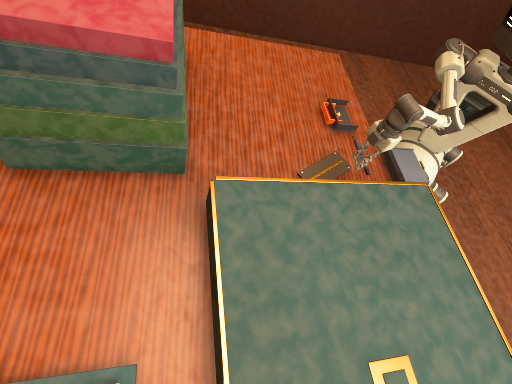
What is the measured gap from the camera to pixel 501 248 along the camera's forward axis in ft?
7.16

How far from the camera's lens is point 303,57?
141.3 centimetres

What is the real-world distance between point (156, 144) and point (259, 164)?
1.188ft

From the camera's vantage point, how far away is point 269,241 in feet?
2.37

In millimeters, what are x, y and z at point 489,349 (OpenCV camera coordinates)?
(593, 400, 733)

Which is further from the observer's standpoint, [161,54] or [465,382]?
[465,382]

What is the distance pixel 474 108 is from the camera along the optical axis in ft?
4.53

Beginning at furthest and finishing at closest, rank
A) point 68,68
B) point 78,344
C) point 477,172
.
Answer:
1. point 477,172
2. point 78,344
3. point 68,68

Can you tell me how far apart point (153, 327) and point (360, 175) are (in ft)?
2.83

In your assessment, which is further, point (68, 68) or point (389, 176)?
point (389, 176)

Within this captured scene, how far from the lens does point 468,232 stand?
2.17 metres

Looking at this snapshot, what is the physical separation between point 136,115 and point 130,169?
206 millimetres

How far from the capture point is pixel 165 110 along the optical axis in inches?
27.29

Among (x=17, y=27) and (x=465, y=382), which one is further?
(x=465, y=382)

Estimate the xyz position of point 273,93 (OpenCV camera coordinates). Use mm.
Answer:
(74, -415, 1215)

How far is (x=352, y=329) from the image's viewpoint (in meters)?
0.67

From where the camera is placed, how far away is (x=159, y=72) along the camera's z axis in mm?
618

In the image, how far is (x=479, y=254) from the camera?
2.09m

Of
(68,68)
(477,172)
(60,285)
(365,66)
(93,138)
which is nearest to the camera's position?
(68,68)

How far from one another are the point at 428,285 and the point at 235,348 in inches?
21.65

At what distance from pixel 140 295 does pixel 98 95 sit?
47.2 centimetres

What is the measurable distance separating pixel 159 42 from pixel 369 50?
122.79 inches

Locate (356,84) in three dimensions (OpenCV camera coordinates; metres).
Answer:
(0.969, -1.037, 2.781)
